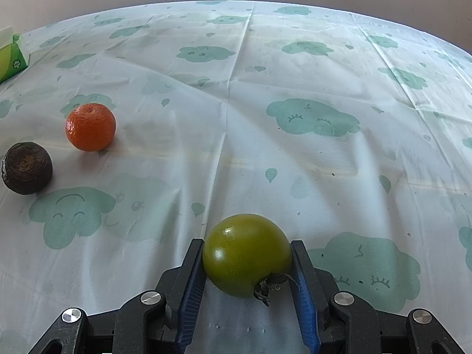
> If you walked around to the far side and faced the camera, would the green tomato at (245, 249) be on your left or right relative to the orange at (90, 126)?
Left.
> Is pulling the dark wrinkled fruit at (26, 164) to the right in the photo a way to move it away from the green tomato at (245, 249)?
No.
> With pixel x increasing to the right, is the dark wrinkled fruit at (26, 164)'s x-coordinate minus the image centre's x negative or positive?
Negative.
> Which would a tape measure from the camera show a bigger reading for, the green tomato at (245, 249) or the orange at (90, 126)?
The orange.
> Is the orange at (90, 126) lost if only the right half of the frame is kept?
Yes.
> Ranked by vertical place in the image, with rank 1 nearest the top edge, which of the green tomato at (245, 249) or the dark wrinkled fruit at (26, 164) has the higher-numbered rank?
The green tomato.
